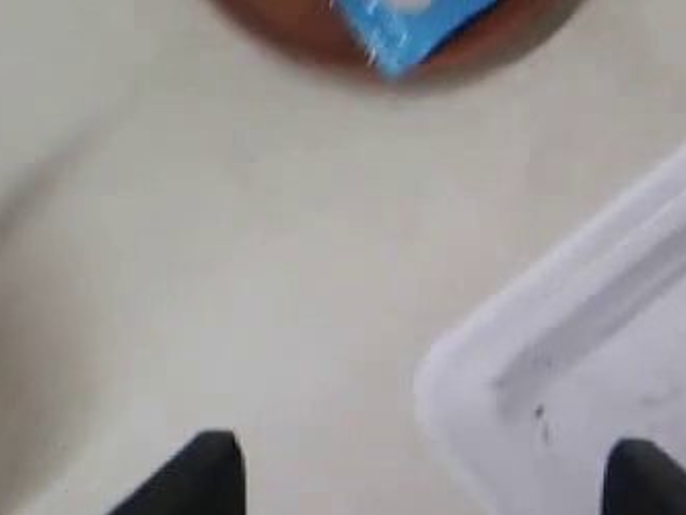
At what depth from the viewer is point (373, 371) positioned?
1.092 ft

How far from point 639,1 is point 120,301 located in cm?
20.4

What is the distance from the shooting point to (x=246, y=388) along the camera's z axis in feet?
1.122

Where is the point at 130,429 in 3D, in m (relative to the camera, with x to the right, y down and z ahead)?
(-0.072, 0.058, 0.349)

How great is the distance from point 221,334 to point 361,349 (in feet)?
0.160

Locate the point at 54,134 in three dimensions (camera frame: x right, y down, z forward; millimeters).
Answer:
(-104, -44, 374)

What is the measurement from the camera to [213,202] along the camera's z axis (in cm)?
35.5

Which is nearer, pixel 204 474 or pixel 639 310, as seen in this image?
pixel 204 474

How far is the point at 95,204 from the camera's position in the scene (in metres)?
0.365

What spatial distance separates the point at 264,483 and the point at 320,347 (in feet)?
0.157

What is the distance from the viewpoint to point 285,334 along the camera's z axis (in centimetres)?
34.1

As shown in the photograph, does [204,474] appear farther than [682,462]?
No

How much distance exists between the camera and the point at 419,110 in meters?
0.343

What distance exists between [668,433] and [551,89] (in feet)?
0.385

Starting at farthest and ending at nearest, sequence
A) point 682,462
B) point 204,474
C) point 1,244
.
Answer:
point 1,244 > point 682,462 > point 204,474

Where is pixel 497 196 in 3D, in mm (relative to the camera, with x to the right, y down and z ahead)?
(51, -20, 332)

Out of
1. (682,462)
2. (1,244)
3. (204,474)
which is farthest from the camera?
(1,244)

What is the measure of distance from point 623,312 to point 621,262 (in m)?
0.015

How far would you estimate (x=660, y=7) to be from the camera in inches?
13.08

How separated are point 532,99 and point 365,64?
5.7 centimetres

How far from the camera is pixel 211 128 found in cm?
35.9

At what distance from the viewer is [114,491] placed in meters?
0.347

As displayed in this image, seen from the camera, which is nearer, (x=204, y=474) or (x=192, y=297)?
(x=204, y=474)
